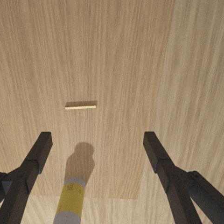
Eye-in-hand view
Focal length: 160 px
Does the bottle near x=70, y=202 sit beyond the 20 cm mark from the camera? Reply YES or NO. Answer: YES
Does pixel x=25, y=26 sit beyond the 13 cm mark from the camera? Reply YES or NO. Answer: YES
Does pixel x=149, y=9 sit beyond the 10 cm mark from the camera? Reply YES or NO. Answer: YES
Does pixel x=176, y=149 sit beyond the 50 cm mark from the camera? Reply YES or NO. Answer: NO
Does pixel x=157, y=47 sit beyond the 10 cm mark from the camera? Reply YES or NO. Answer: YES
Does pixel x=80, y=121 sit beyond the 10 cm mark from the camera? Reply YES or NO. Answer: YES
